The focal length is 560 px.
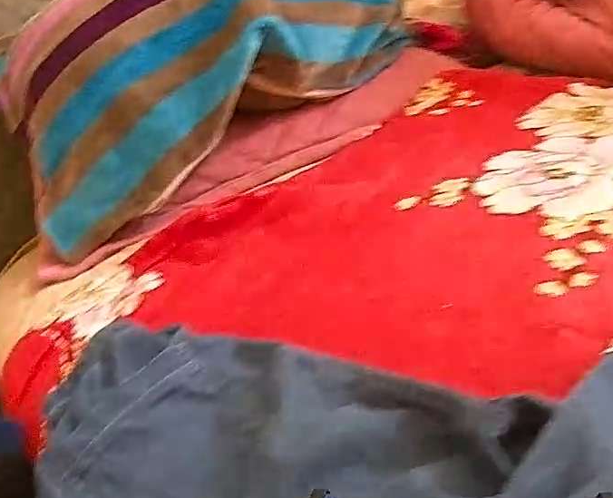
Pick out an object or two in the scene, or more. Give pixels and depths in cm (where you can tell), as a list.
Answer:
- grey quilted pillow (14, 24)
- striped pillow (178, 71): 64.2 cm

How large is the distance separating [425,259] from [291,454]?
7.41 inches

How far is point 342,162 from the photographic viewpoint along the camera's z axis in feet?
2.017

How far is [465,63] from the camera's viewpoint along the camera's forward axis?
82.2 centimetres

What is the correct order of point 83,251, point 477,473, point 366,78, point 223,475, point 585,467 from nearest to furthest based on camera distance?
1. point 585,467
2. point 477,473
3. point 223,475
4. point 83,251
5. point 366,78

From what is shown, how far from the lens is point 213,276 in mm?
471

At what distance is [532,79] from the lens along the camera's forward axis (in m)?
0.655

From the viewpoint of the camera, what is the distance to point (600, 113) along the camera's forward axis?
51.6cm

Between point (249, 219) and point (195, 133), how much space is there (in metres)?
0.162

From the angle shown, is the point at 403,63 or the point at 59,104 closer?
the point at 59,104

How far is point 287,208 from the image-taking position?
1.746ft

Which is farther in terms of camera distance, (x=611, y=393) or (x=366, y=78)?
(x=366, y=78)

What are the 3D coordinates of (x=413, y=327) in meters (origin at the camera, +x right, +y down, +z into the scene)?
(0.061, 0.045, 0.315)

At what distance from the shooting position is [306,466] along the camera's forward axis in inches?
8.87

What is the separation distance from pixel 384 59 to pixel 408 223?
1.422ft

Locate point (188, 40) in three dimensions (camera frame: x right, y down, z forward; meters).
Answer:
(-0.158, -0.259, 0.651)

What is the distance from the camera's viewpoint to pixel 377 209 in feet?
1.551

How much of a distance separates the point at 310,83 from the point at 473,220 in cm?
38.3
